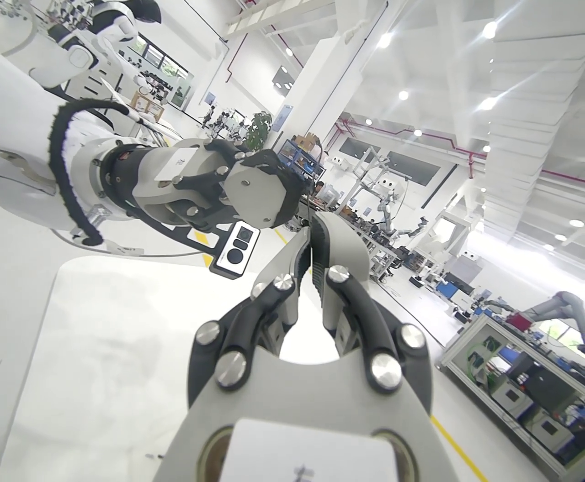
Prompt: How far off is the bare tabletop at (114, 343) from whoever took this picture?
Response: 28 centimetres

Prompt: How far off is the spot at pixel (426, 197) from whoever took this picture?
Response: 636 centimetres

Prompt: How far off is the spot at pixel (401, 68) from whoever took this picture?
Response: 527 centimetres

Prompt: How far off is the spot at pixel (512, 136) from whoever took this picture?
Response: 433 centimetres

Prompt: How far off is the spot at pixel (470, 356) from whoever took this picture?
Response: 250 centimetres

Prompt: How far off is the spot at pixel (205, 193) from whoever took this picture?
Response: 15 centimetres

